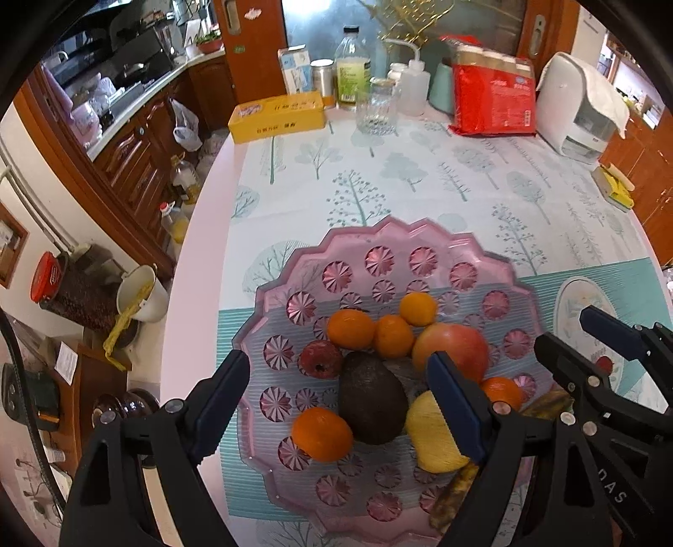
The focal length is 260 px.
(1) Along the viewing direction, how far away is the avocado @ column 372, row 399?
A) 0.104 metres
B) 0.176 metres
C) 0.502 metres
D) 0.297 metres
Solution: B
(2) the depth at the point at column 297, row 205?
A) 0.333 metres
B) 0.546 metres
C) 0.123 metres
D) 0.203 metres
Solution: A
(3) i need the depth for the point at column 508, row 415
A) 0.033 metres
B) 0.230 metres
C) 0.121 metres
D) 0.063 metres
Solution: D
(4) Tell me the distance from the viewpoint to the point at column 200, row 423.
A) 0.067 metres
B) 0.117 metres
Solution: A
